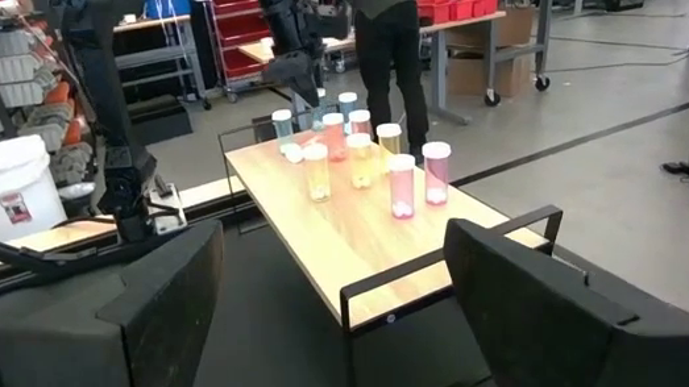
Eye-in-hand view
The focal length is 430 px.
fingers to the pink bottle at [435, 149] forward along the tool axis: 304 mm
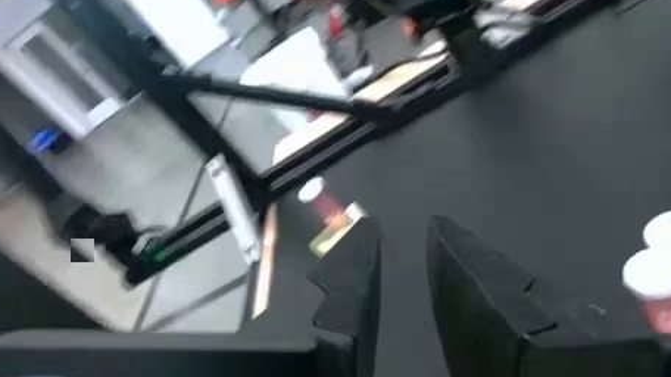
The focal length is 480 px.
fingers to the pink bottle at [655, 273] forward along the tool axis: 111 mm
